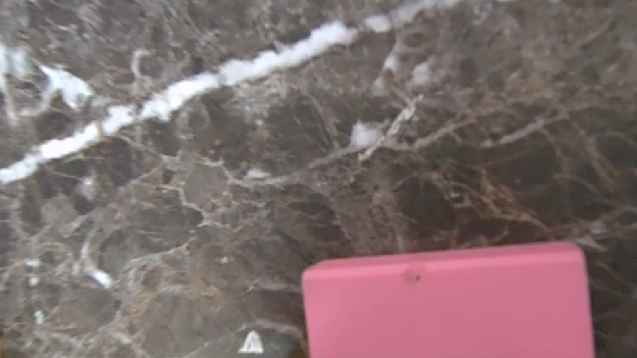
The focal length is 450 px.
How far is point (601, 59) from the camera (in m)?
0.10
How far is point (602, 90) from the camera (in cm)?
9.8
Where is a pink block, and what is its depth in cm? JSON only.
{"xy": [448, 325], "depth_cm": 9.7}
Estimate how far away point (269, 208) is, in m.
0.12
